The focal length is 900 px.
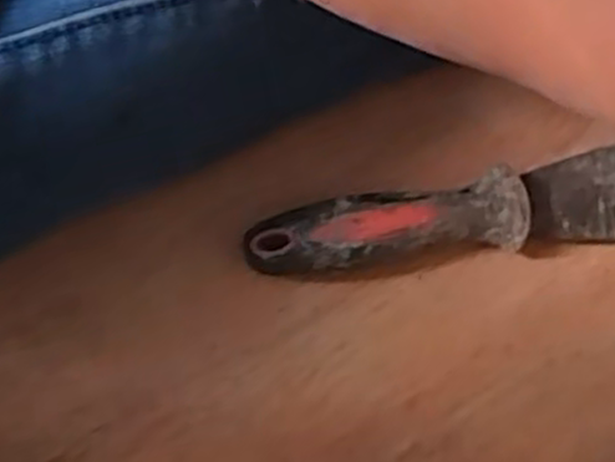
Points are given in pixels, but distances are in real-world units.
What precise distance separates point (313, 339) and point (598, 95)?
164 mm

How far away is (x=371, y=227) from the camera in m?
0.379

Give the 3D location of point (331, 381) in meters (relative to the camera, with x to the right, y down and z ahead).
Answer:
(0.011, 0.065, 0.390)

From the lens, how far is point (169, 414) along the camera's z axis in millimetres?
387

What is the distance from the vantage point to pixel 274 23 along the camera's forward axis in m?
0.332

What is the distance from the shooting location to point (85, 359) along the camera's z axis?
397mm

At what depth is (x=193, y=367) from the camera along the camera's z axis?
393mm

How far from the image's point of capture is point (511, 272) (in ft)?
1.313

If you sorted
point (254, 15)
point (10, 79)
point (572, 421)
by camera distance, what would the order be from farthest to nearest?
point (572, 421) → point (254, 15) → point (10, 79)

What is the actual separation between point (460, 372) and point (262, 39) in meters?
0.165

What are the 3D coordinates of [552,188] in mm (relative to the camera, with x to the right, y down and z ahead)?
(108, -19, 396)

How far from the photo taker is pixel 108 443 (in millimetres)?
383

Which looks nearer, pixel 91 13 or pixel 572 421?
pixel 91 13

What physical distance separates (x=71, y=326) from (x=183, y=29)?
0.512 ft

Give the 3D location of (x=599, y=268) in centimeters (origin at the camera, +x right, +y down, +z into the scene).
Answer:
(13.1, 1.7, 40.1)

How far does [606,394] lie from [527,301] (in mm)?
52

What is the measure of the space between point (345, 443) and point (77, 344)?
12.5cm

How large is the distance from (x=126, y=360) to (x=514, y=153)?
20.0 centimetres

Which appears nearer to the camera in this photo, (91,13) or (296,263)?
(91,13)

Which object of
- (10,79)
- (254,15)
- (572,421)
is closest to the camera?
(10,79)

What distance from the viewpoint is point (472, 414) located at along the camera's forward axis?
1.257ft

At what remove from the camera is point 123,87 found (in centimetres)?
31.1

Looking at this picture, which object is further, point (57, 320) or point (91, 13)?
point (57, 320)
